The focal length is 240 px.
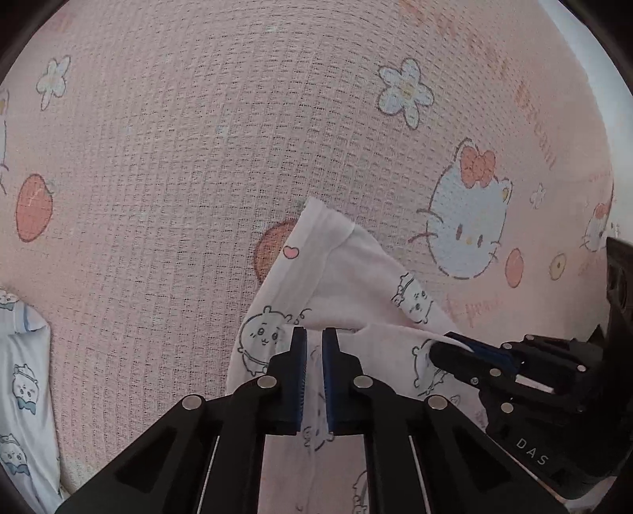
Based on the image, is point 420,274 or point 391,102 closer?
point 391,102

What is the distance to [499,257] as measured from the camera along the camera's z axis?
0.242 meters

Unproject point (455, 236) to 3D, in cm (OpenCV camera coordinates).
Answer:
(13.4, -2.8, 20.1)

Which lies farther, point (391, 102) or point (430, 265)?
point (430, 265)

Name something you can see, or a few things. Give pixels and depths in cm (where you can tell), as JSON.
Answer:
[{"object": "pale pink garment", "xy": [348, 273]}, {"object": "pink waffle blanket", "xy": [178, 158], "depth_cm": 14.0}]

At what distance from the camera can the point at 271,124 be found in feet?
0.452

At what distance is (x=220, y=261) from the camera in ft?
0.533

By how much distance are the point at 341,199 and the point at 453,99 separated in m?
0.129

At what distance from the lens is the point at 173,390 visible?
12.6 cm

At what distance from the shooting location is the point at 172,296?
0.152 meters

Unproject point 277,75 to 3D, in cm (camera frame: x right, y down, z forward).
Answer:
(-2.3, -12.3, 12.0)

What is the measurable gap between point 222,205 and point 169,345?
104 millimetres

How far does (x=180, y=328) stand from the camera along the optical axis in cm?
14.6

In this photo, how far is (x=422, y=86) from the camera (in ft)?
0.420

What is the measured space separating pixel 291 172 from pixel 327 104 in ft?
0.174

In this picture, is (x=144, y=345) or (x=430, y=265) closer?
(x=144, y=345)

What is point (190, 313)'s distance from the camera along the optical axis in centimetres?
15.2

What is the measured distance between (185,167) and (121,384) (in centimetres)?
15.9
